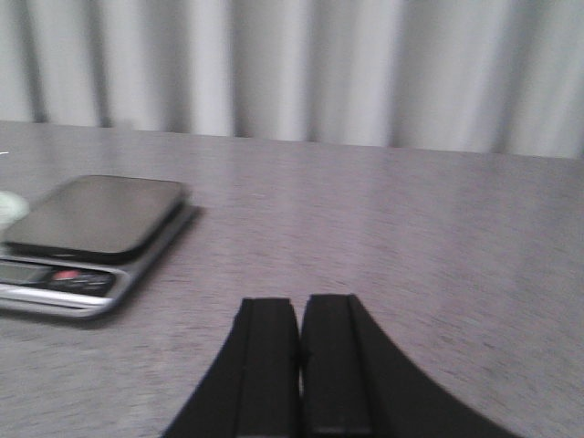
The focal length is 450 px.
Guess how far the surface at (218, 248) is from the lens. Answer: roughly 17.8in
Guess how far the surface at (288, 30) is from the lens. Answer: roughly 26.0in
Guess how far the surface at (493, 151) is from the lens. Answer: roughly 27.4in
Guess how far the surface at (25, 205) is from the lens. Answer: roughly 20.6in
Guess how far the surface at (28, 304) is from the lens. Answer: roughly 13.7in
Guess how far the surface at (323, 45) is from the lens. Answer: roughly 26.5in
